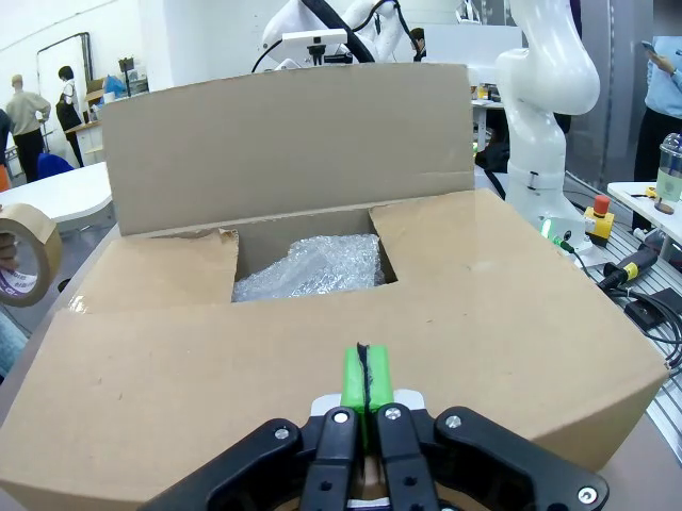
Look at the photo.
Q: What's the range from the camera to the spot at pixel (423, 493), in inches? No need to be exact.
A: 3
Q: What distance is the spot at pixel (296, 401) from the camera at, in inches? No need to be exact.
A: 6
Q: What's the camera depth reading for the spot at pixel (212, 50), in inches? No need to be exact.
A: 152
Q: Quick one: the spot at pixel (476, 276) nearer the lens than the spot at pixel (120, 446)? Reply YES or NO.
A: NO
Q: Quick one: how much further out is the spot at pixel (83, 83) than the spot at pixel (371, 431), in inches? No need to be exact.
A: 145
Q: Let me check the distance from the spot at pixel (371, 431) to the spot at pixel (120, 446). Use inches. No need to be exact.
A: 4
